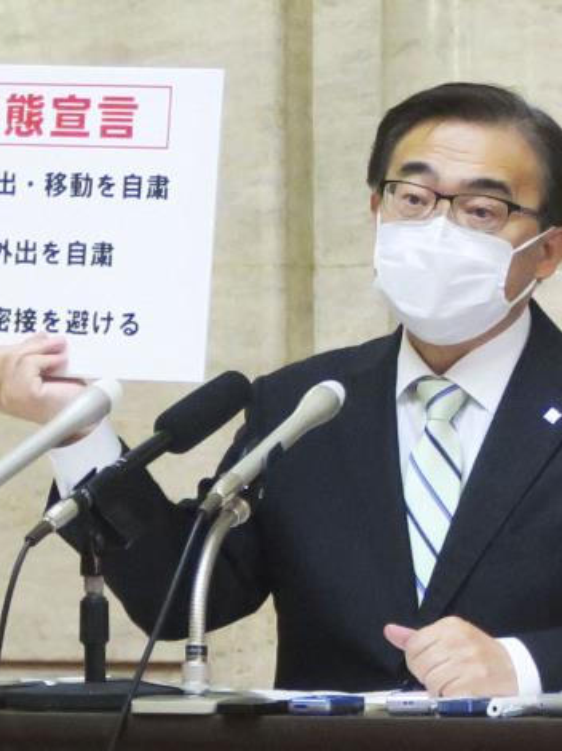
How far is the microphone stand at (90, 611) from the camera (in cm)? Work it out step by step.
Edge pixels: (86, 533), (85, 712)
Real size across the line of sight ≈ 23.5 cm
Apparent size = √((86 − 85)² + (712 − 533)²) = 179 px
Focal length ≈ 4670 px
Distance from the camera = focal length × real size ÷ apparent size = 4670 × 23.5 ÷ 179 = 613.1 cm
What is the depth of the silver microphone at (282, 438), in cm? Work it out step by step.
Edge pixels: (209, 512), (341, 383)
Real size across the line of sight ≈ 24.9 cm
Apparent size = √((341 − 209)² + (512 − 383)²) = 185 px
Distance from the camera = focal length × real size ÷ apparent size = 4670 × 24.9 ÷ 185 = 628.6 cm
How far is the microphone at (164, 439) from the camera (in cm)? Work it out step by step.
Edge pixels: (25, 540), (249, 379)
Real size across the line of sight ≈ 37.0 cm
Apparent size = √((249 − 25)² + (540 − 379)²) = 276 px
Distance from the camera = focal length × real size ÷ apparent size = 4670 × 37.0 ÷ 276 = 626.1 cm
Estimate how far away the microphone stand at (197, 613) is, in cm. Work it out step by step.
Edge pixels: (244, 497), (142, 713)
Real size across the line of sight ≈ 31.2 cm
Apparent size = √((244 − 142)² + (713 − 497)²) = 239 px
Distance from the camera = focal length × real size ÷ apparent size = 4670 × 31.2 ÷ 239 = 609.6 cm
